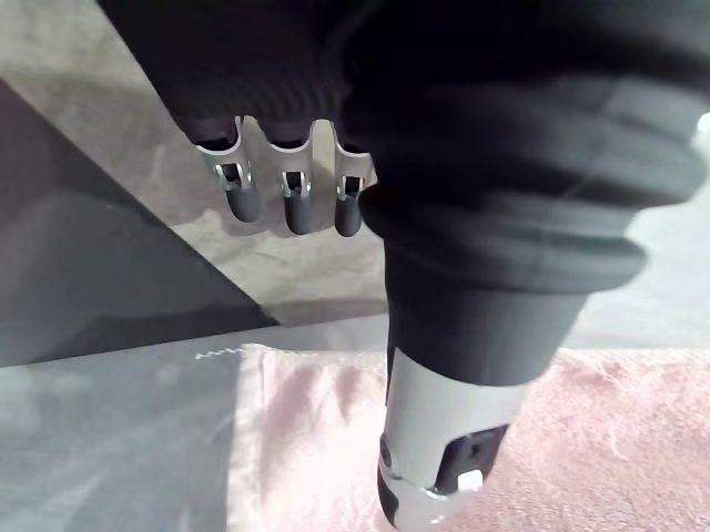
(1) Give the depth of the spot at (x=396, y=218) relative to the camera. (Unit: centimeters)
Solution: 6.0 centimeters
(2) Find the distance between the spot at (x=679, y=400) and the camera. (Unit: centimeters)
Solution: 18.1 centimeters
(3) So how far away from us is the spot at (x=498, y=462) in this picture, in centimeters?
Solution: 17.8 centimeters
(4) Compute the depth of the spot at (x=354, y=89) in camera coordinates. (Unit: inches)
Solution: 2.5 inches
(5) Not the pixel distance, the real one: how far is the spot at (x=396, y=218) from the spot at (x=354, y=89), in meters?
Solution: 0.026 meters
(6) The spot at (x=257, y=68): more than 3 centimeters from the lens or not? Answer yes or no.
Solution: Yes
